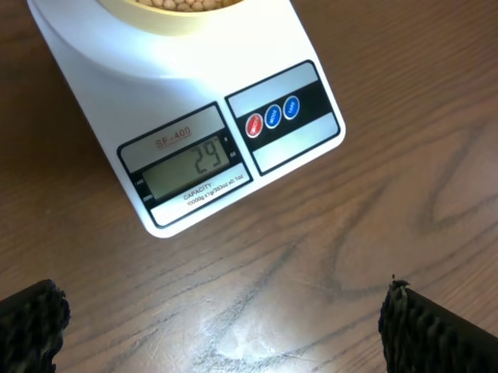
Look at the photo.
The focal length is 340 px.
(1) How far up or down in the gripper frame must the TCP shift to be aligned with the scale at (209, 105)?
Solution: 2.6 centimeters up
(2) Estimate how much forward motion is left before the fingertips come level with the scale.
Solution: 13.8 centimeters
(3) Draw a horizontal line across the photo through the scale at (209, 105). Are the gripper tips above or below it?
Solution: below
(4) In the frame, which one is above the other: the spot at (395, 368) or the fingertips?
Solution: the fingertips
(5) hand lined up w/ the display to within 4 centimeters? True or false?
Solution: true
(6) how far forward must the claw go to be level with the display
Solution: 12.0 centimeters
